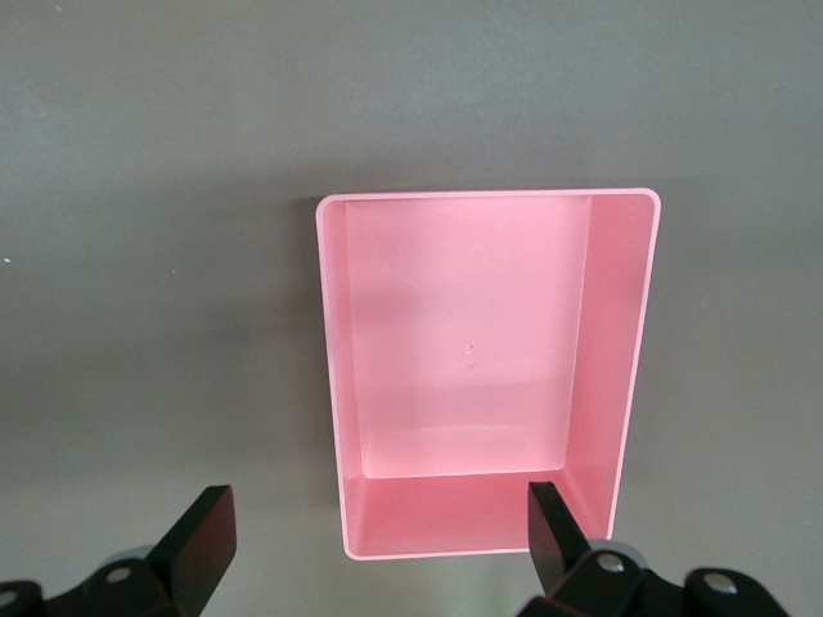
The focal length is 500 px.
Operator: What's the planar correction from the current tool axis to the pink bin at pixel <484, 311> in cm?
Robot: right 8.0; up 2.2
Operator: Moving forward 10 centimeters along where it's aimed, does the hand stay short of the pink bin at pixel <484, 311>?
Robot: Yes.
